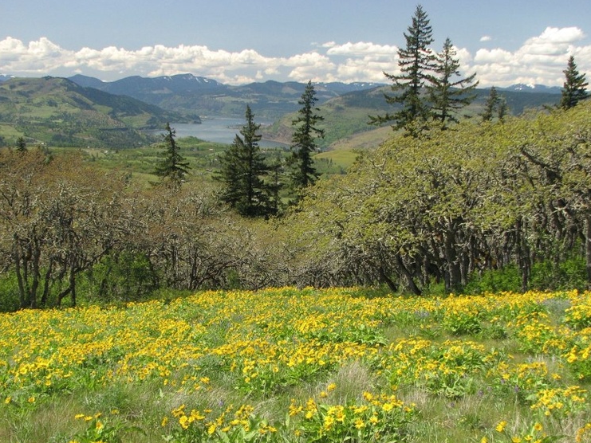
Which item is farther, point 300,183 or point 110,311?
point 300,183

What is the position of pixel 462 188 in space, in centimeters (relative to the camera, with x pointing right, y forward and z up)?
(759, 1976, 150)

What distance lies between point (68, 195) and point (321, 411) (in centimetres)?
2421

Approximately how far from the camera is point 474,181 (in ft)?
65.7

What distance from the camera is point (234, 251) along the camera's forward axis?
3207 cm

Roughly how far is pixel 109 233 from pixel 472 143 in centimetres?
2139

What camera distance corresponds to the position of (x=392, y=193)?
20.7 m

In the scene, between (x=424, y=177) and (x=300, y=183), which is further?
(x=300, y=183)

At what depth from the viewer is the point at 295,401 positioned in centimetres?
576

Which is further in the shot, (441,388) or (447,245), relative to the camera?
(447,245)

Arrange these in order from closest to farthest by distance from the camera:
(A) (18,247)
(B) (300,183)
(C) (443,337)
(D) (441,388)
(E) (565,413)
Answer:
(E) (565,413) < (D) (441,388) < (C) (443,337) < (A) (18,247) < (B) (300,183)

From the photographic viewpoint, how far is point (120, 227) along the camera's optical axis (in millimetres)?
27244

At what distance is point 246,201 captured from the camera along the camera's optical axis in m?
57.7

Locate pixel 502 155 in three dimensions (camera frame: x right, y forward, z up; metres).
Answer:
(9.20, 19.33, 2.92)

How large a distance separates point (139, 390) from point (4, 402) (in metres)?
1.67

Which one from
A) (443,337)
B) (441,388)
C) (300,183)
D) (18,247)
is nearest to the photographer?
(441,388)

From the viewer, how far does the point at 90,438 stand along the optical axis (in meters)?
4.67

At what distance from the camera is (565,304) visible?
416 inches

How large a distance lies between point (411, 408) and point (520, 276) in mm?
17935

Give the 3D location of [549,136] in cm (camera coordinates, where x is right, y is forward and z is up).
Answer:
(1064, 1821, 355)

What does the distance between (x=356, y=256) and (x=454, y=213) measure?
733 centimetres

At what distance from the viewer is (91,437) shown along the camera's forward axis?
469 cm

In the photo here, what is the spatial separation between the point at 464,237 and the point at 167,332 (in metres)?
17.0
